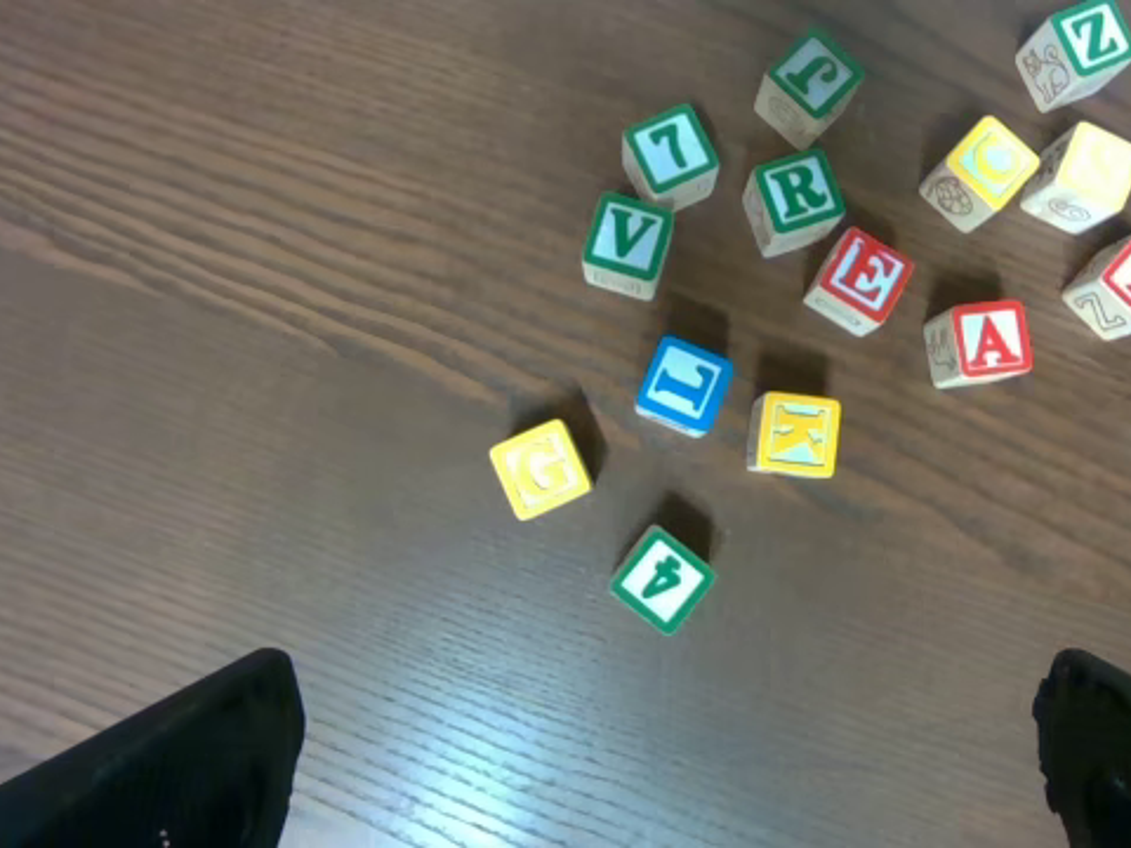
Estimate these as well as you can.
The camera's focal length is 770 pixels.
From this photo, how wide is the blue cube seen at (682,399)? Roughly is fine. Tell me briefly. I'd say 30 mm.
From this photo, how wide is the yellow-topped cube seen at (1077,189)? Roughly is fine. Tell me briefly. I'd say 36 mm.
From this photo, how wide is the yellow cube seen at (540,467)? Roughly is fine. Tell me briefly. I'd say 30 mm.
